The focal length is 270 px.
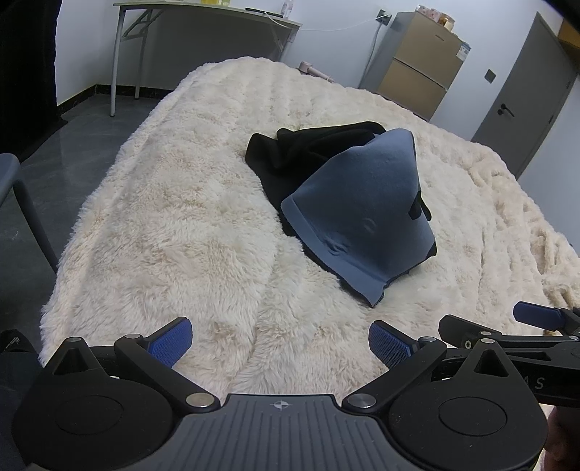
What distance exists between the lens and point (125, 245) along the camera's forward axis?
0.205m

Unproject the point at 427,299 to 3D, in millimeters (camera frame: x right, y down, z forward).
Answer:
(165, 44, 274)

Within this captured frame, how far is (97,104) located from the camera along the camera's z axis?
1.370 m

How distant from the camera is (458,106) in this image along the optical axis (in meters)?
1.476

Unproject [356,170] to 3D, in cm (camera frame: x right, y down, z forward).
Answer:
(7.6, -8.9, 25.3)

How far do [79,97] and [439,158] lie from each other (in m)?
2.170

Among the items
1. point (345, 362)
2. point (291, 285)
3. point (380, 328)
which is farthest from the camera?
point (291, 285)

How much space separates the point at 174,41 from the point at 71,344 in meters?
1.955

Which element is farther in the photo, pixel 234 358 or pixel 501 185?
pixel 501 185

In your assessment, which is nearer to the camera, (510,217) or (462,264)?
(462,264)

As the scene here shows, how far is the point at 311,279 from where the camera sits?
24.9cm

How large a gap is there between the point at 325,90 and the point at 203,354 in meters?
0.822

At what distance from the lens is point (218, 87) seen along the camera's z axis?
447mm

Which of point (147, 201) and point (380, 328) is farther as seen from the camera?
point (147, 201)

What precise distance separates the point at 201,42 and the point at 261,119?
1.488 m

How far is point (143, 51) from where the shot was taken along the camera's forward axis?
1.260m

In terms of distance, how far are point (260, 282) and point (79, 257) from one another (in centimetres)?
17.5

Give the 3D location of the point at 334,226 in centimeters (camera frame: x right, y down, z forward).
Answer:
(5.5, -3.4, 27.4)

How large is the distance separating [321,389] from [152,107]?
6.291 feet

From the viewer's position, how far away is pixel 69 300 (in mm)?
171

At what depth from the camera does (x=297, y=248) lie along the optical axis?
0.880ft

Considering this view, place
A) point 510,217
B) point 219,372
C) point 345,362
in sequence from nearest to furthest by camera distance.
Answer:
point 219,372 < point 345,362 < point 510,217

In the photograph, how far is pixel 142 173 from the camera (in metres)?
0.269
